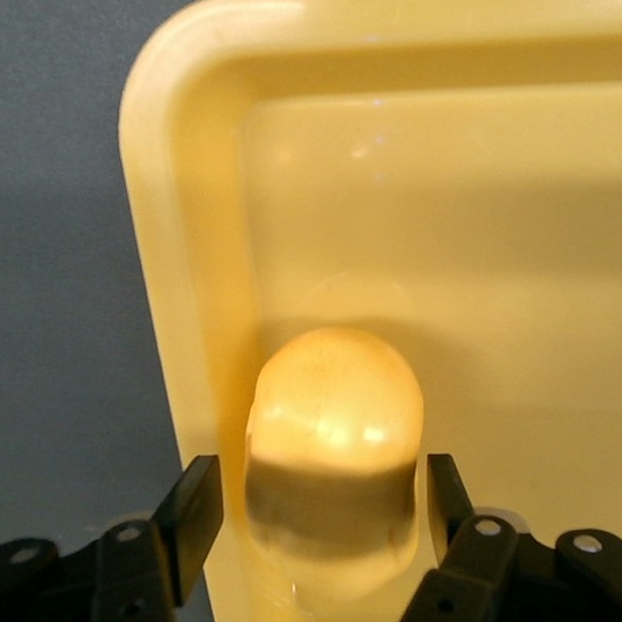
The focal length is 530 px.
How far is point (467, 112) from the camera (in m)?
0.15
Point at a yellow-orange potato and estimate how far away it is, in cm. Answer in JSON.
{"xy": [333, 406], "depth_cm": 13.8}
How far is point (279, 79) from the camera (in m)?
0.15
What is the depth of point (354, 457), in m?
0.14
